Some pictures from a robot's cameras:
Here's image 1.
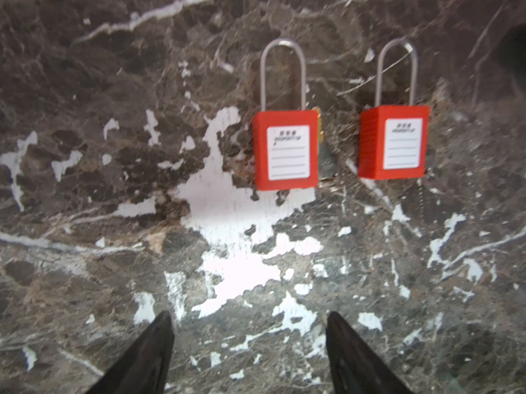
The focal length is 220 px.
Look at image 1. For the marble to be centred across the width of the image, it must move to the right.
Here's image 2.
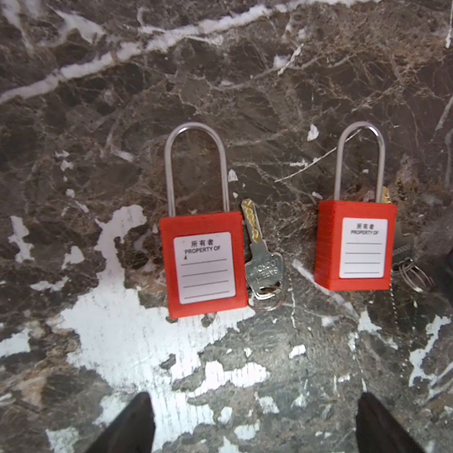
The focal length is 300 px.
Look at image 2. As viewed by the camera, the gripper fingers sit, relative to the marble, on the right.
